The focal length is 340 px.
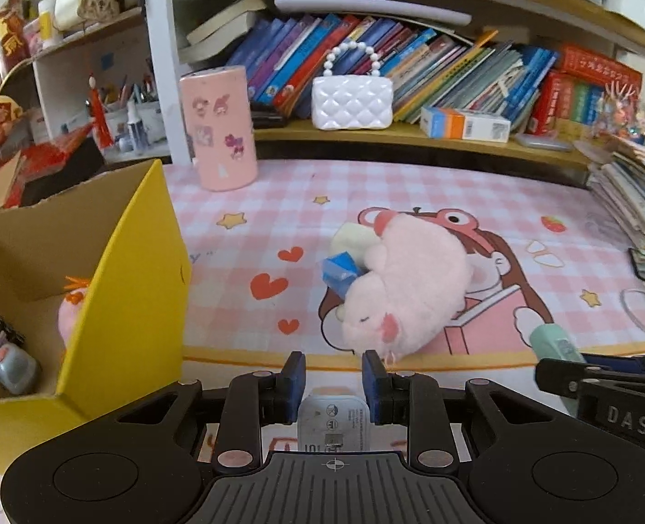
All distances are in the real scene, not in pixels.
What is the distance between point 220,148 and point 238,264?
177mm

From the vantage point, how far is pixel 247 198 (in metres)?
0.428

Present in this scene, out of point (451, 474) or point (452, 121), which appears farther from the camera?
point (452, 121)

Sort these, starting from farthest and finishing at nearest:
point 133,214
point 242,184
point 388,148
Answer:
1. point 388,148
2. point 242,184
3. point 133,214

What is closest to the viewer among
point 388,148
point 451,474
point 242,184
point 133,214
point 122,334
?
point 451,474

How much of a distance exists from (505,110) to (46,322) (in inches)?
28.61

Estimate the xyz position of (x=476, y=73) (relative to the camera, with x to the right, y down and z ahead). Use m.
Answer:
(0.252, -0.318, 0.468)

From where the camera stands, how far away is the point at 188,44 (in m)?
0.468

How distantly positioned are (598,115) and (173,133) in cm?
75.3

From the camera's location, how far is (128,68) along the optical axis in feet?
2.286

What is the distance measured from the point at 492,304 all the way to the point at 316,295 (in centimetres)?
15.5

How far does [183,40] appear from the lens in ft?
1.496

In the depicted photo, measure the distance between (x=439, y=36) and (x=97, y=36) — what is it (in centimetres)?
75.7

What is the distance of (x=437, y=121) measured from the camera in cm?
47.1

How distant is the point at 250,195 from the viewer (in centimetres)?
43.3

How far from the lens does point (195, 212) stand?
1.335 ft

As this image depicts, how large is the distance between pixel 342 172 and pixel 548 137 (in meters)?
0.404

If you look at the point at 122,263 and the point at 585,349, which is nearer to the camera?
the point at 122,263

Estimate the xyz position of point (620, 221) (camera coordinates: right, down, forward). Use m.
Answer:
(0.445, -0.068, 0.366)

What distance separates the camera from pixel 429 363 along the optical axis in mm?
229

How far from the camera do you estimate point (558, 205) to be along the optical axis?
41.2 centimetres

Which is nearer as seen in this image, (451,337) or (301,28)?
(451,337)

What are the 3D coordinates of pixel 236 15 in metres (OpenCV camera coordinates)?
(-0.142, -0.394, 0.429)
